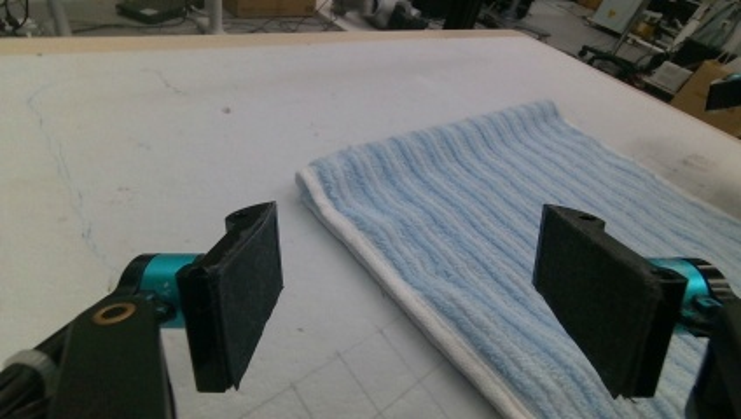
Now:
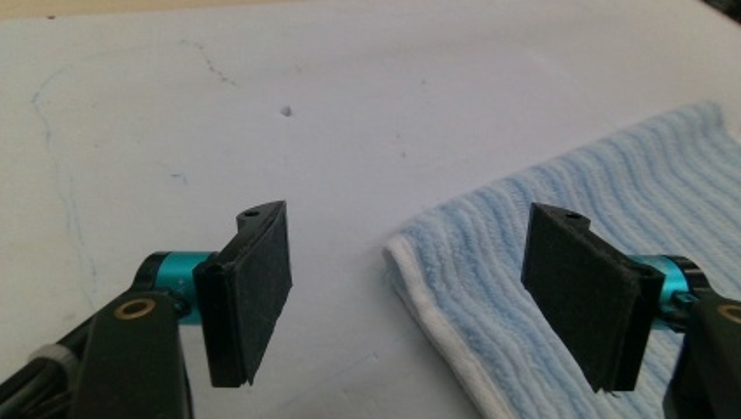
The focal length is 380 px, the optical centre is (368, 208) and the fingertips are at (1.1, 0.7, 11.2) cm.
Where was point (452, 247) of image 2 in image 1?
[344, 172]
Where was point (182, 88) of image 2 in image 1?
[145, 96]
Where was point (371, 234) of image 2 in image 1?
[288, 173]
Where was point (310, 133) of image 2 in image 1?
[244, 122]
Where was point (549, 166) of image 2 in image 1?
[421, 131]
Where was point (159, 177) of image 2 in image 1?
[129, 145]
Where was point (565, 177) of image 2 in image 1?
[431, 137]
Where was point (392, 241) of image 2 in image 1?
[301, 169]
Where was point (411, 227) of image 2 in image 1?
[315, 161]
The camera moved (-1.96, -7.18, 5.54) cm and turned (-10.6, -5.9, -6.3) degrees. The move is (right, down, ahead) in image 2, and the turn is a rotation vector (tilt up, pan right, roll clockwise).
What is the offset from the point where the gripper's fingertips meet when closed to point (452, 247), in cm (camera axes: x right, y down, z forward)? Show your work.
Match in image 1: (344, 172)
Lens distortion: small
Without the rotation = (344, 172) rotated by (10.6, 5.9, 6.3) degrees = (391, 99)
Disparity in y = 99 - 247 = -148 px
Pixels from centre = 99 - 208 = -109 px
Depth = (focal length × move down - pixels from centre × move ahead) / disparity = (380 × (-7.18) - (-109) × 5.54) / (-148) = (-2728.4 - (-603.86)) / (-148) = -2124.54 / (-148) = 14.4 cm
Right of the camera = (x - centre x) × depth / focal length = (452 - 368) × 14.4 / 380 = 3.2 cm
Down from the camera = (y - centre y) × depth / focal length = (247 - 208) × 14.4 / 380 = 1.5 cm
Offset = (right, down, depth) - fingertips = (3.2, 1.5, 14.4) - (1.1, 0.7, 11.2) = (2.1, 0.8, 3.2) cm
Between the fingers? no
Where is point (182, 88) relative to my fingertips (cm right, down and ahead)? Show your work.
Match in image 1: (145, 96)
Lens distortion: small
Without the rotation = (145, 96) rotated by (10.6, 5.9, 6.3) degrees = (197, 0)
Disparity in y = 0 - 88 = -88 px
Pixels from centre = 0 - 208 = -208 px
Depth = (focal length × move down - pixels from centre × move ahead) / disparity = (380 × (-7.18) - (-208) × 5.54) / (-88) = (-2728.4 - (-1152.32)) / (-88) = -1576.08 / (-88) = 17.9 cm
Right of the camera = (x - centre x) × depth / focal length = (182 - 368) × 17.9 / 380 = -8.8 cm
Down from the camera = (y - centre y) × depth / focal length = (88 - 208) × 17.9 / 380 = -5.7 cm
Offset = (right, down, depth) - fingertips = (-8.8, -5.7, 17.9) - (1.1, 0.7, 11.2) = (-9.9, -6.4, 6.7) cm
Between the fingers? no
